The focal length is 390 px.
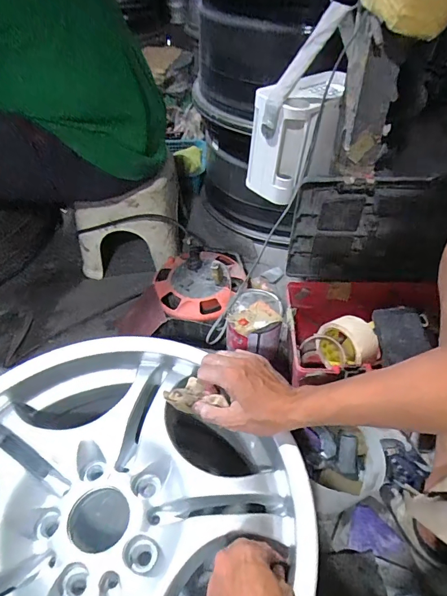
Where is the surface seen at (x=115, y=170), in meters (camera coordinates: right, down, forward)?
(-0.189, -0.225, 0.696)

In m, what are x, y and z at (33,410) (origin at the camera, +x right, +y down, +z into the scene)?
(-0.265, 0.156, 0.551)

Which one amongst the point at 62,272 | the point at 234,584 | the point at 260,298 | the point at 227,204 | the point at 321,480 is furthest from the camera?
the point at 227,204

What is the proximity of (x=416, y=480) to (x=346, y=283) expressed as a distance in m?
0.332

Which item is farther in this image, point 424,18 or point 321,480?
point 321,480

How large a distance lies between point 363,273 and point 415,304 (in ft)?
0.372

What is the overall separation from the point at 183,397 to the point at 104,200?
1.593ft

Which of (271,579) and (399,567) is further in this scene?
(399,567)

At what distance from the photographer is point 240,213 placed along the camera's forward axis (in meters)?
1.014

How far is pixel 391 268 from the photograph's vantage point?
2.378 feet

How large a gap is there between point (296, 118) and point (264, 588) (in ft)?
1.786

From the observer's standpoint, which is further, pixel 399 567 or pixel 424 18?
pixel 399 567

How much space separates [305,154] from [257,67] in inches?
11.20

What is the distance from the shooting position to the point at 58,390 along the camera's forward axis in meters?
0.562

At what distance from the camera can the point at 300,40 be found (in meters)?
0.684

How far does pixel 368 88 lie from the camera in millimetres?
526

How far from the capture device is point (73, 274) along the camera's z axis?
942 mm

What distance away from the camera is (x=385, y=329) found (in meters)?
0.678

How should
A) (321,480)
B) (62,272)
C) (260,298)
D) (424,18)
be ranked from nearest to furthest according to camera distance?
(424,18)
(321,480)
(260,298)
(62,272)

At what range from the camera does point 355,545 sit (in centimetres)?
58.0

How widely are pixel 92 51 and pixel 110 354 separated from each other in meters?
0.449

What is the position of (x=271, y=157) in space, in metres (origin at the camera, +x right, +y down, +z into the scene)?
(0.074, -0.216, 0.607)

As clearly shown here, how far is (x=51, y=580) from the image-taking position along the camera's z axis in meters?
0.400
